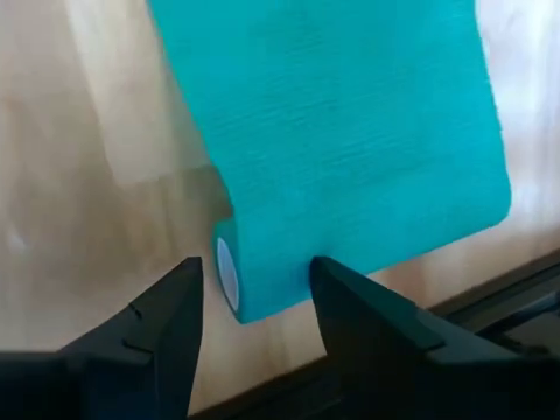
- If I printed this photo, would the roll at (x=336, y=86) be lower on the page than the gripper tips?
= no
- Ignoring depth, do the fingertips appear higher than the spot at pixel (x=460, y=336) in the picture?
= yes
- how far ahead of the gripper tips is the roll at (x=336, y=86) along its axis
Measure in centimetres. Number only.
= 1.8
